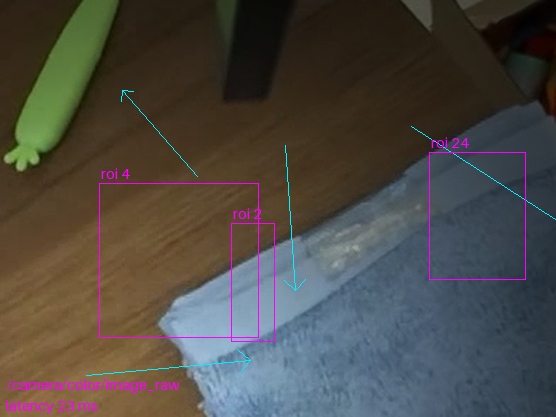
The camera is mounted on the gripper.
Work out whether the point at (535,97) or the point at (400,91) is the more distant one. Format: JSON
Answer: {"estimate": "point at (535,97)"}
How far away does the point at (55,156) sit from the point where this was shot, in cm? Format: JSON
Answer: {"estimate_cm": 44.7}
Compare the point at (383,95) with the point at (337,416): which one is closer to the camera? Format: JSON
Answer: {"estimate": "point at (337,416)"}
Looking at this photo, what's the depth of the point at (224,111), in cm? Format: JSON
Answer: {"estimate_cm": 45.0}
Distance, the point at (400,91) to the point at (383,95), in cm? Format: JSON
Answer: {"estimate_cm": 0.7}
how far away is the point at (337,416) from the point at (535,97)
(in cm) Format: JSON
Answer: {"estimate_cm": 76.2}
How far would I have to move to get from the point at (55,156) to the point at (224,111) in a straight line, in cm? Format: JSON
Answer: {"estimate_cm": 7.6}
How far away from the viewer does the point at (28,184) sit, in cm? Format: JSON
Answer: {"estimate_cm": 44.2}
